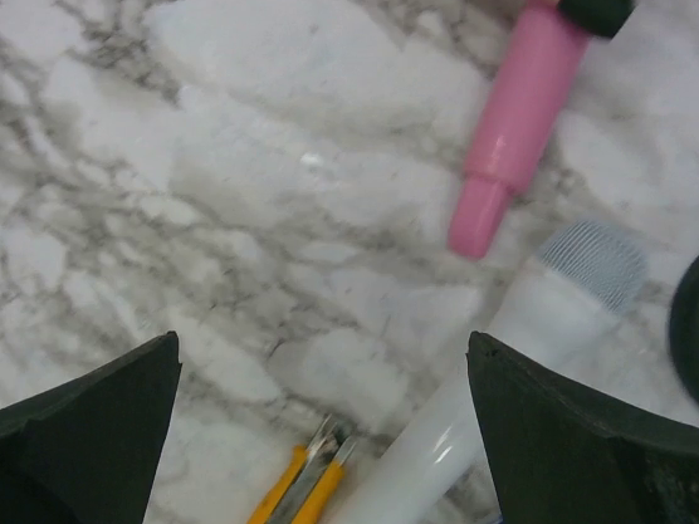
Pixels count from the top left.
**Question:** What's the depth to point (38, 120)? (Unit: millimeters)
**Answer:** It's about 275 millimeters away.

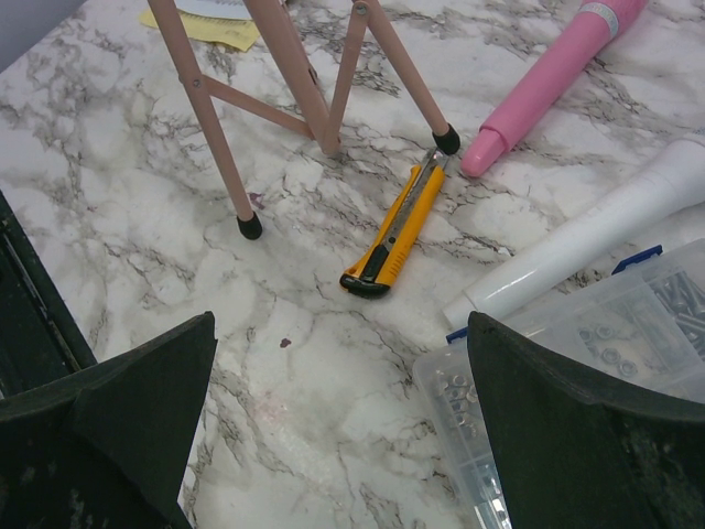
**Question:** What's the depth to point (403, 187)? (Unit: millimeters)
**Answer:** It's about 363 millimeters away.

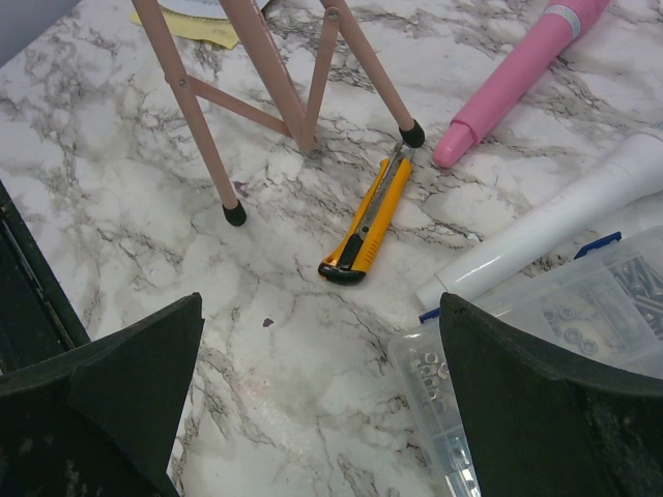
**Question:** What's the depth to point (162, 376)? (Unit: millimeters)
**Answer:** It's about 114 millimeters away.

